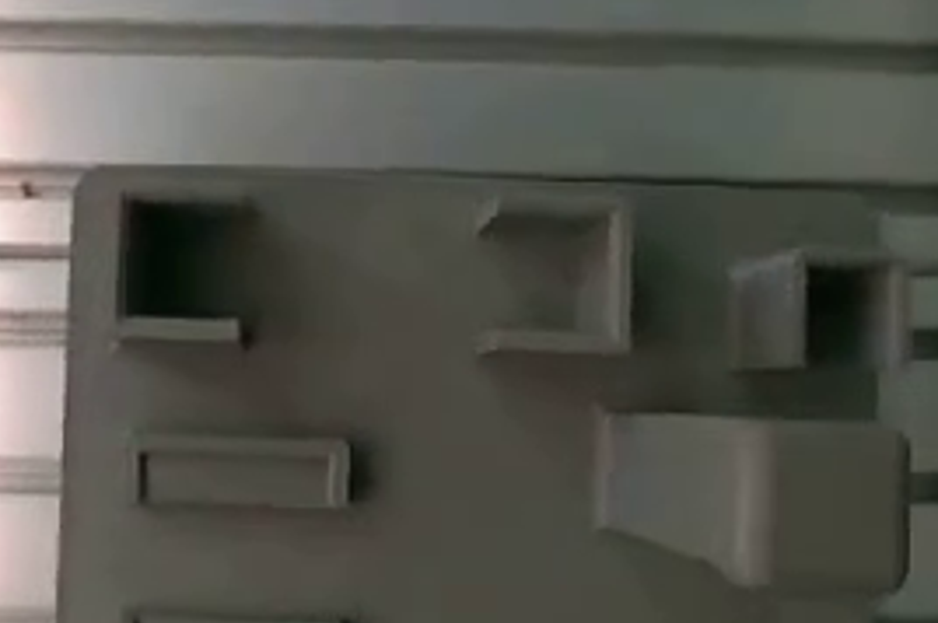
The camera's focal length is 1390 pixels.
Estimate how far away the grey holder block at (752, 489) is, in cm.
23.6
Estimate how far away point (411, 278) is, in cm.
36.9
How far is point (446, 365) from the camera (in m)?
0.368
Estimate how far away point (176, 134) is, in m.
0.376
